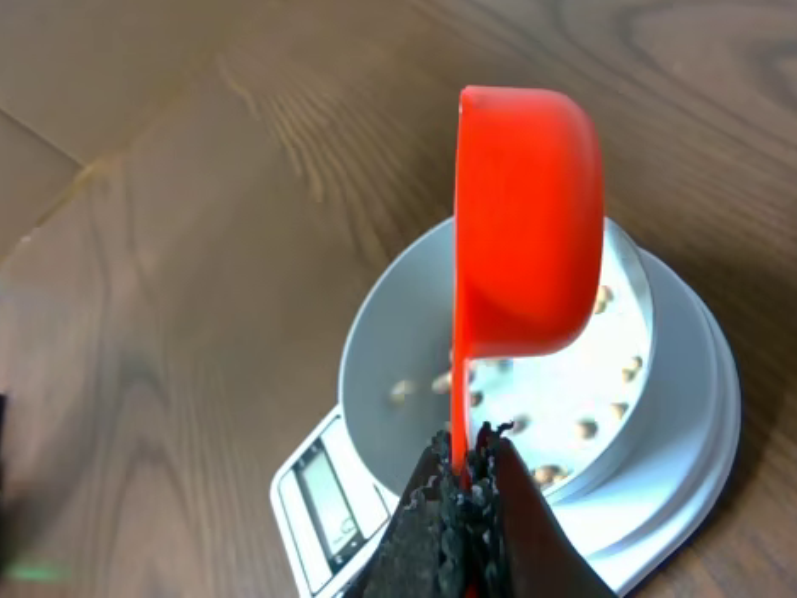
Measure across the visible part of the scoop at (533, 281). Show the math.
Real size ~ 2.8 cm
Opposite edges: (457, 279), (598, 283)
Size in the image = sqrt((598 - 457)**2 + (283 - 279)**2) = 141 px
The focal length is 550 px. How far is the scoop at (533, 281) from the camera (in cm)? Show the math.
Depth = focal length * real size / size in the image = 550 * 2.8 / 141 = 10.9 cm
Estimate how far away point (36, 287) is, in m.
0.693
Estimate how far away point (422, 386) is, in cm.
23.5
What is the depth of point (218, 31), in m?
0.809
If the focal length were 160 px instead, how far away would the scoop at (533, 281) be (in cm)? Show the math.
Depth = focal length * real size / size in the image = 160 * 2.8 / 141 = 3.2 cm
